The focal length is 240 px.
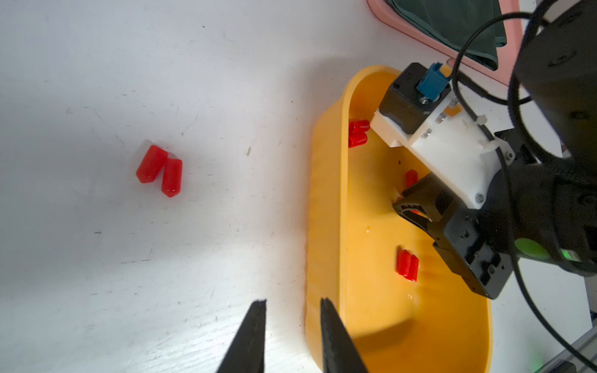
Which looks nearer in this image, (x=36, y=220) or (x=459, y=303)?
(x=36, y=220)

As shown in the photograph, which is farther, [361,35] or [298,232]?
[361,35]

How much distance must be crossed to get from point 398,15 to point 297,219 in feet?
0.898

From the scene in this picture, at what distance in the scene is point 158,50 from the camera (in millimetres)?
171

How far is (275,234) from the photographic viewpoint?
0.199 metres

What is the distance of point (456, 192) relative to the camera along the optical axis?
16.3cm

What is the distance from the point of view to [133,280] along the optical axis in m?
0.154

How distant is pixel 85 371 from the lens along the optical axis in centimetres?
14.0

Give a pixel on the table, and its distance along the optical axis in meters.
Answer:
[104, 76], 0.154 meters

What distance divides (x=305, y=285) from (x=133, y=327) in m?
0.123

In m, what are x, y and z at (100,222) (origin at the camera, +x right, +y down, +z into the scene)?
(-0.124, 0.021, 0.148)

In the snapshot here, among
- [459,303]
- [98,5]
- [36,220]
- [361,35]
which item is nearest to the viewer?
[36,220]

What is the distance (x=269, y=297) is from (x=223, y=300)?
36 millimetres

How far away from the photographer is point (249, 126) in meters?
0.197

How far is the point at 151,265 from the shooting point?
0.519ft

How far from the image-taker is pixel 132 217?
155 millimetres

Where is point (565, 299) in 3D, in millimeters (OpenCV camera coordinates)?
(461, 181, 429)

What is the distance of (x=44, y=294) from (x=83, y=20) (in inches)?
6.41
